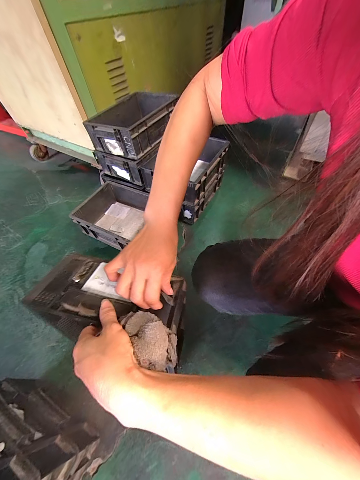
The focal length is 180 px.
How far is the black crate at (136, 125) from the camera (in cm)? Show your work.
Opposite edges: (93, 146), (178, 96)
Actual span ≈ 42.5 cm
Span in pixels = sqrt((178 - 93)^2 + (146 - 96)^2) = 99 px
Depth = focal length * actual span / span in pixels = 180 * 42.5 / 99 = 77.3 cm
